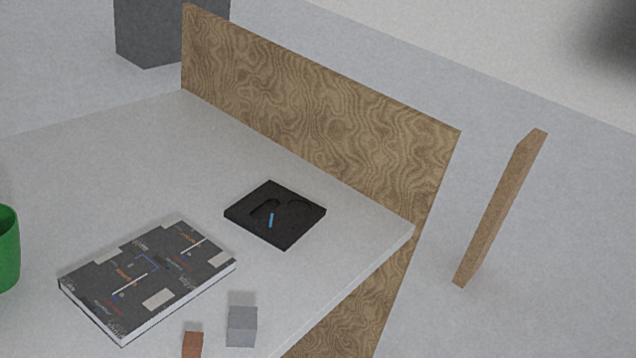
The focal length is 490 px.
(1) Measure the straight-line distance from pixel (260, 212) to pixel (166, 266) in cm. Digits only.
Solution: 21.4
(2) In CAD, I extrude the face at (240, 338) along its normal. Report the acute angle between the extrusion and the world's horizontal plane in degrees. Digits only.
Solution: 0
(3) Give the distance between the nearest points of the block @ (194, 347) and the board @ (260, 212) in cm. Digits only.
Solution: 21.8
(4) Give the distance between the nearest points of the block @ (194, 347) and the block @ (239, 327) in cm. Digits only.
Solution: 3.0
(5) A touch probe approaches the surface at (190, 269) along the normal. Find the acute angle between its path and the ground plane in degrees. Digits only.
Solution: 90
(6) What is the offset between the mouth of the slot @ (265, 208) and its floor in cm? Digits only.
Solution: 0.9
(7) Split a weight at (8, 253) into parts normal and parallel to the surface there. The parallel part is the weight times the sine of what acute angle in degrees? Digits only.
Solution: 85
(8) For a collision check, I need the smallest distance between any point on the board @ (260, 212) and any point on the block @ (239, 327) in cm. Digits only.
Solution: 15.8
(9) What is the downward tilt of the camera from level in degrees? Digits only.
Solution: 34
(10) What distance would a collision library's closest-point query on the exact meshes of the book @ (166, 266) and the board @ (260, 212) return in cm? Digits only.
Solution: 7.4
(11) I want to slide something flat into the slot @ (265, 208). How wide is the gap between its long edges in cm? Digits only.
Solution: 2.7
